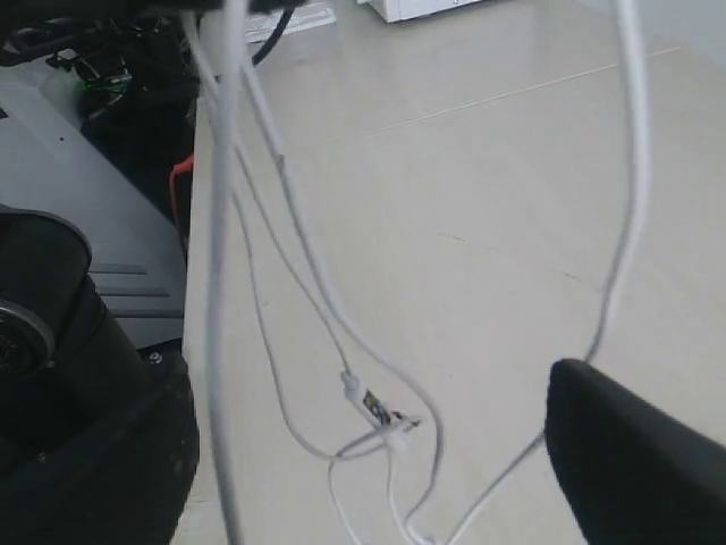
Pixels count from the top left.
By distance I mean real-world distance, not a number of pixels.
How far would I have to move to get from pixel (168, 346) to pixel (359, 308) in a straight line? approx. 42.3 in
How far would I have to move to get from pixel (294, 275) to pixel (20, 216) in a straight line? approx. 9.6 in
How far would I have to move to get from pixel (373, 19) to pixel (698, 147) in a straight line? approx. 28.6 in
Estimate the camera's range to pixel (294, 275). approx. 21.5 in
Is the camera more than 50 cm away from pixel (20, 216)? no
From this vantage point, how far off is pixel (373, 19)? approx. 44.6 in
